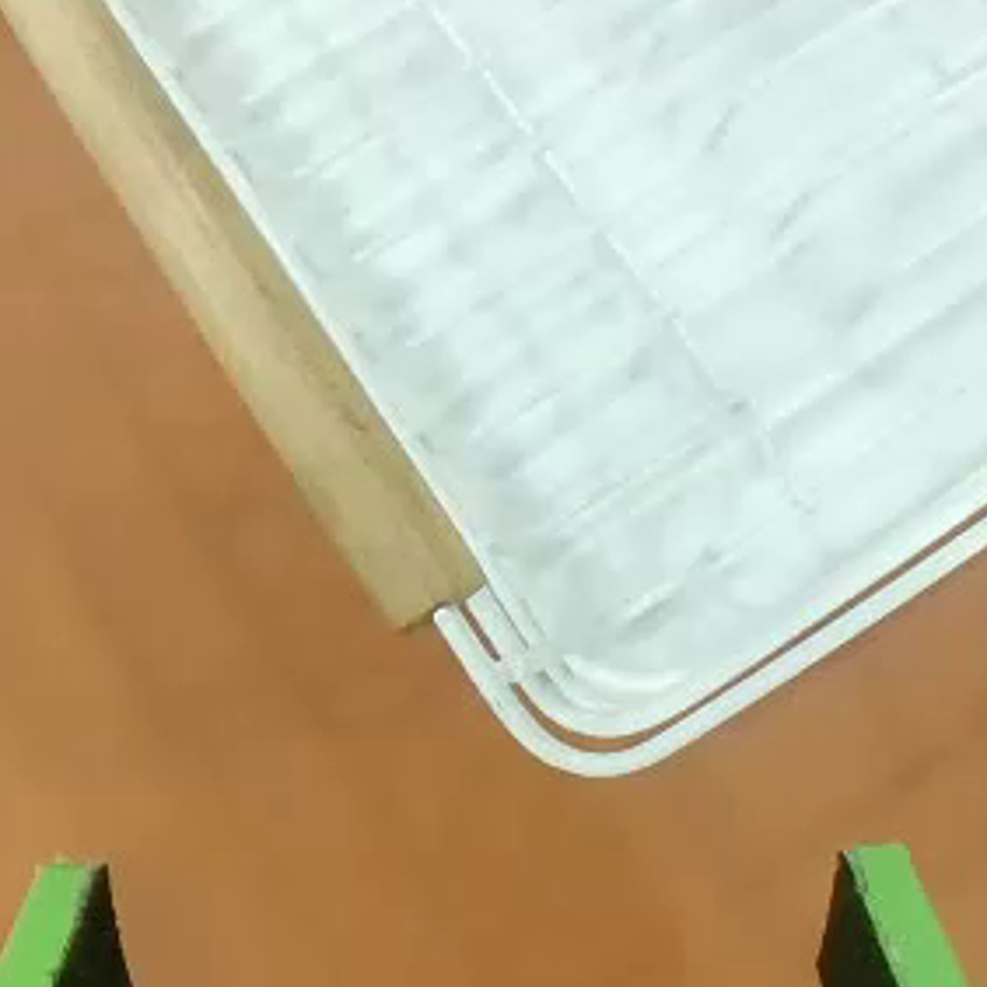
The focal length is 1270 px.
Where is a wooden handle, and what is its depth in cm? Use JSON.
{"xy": [358, 477], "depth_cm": 15.7}
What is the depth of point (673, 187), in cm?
29.0
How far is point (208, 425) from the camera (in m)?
0.300
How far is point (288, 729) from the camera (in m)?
0.292
